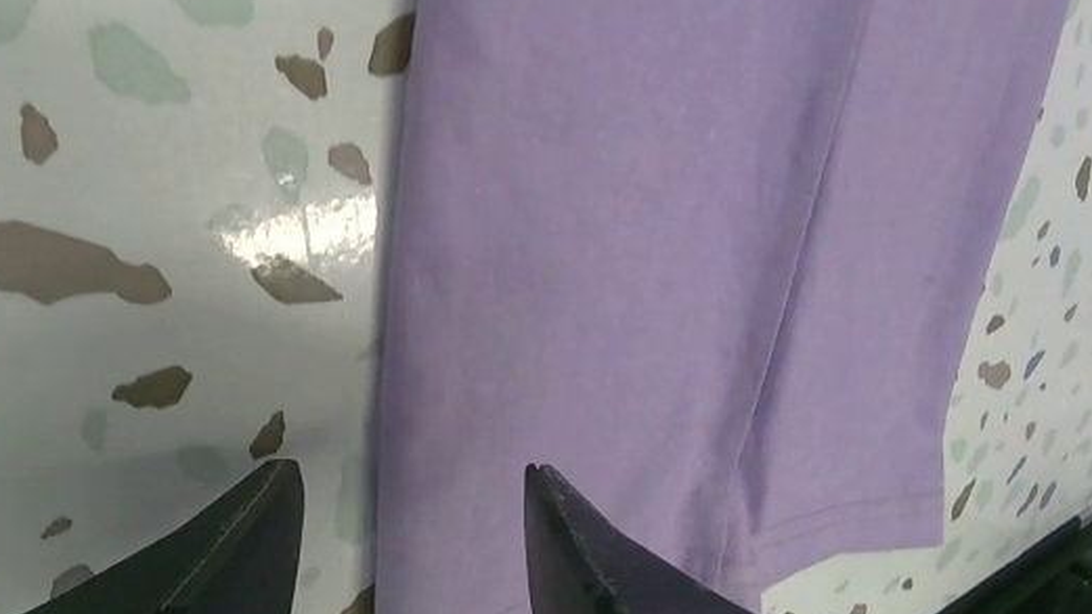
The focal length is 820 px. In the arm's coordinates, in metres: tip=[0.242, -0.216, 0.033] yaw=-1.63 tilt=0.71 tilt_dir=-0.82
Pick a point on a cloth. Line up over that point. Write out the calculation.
Cloth: pixel (696, 218)
Where the gripper would land: (350, 422)
Offset right in the picture ≈ 0.096 m
Offset up in the picture ≈ 0.033 m
Picture right, in the arm's axes = (cos(yaw), sin(yaw)) = (cos(-1.63), sin(-1.63)) = (-0.059, -0.998)
Picture up, in the arm's axes = (-sin(yaw), cos(yaw)) = (0.998, -0.059)
Move = offset right × picture right + offset up × picture up = 0.096 × (-0.059, -0.998) + 0.033 × (0.998, -0.059) = (0.027, -0.098) m
Goal = tip + move = (0.242, -0.216) + (0.027, -0.098) = (0.269, -0.314) m
Length of the move = √(0.027² + (-0.098)²) = 0.102 m
Lined up to begin with (within 0.02 m)? 0.102 ≥ 0.02, so no
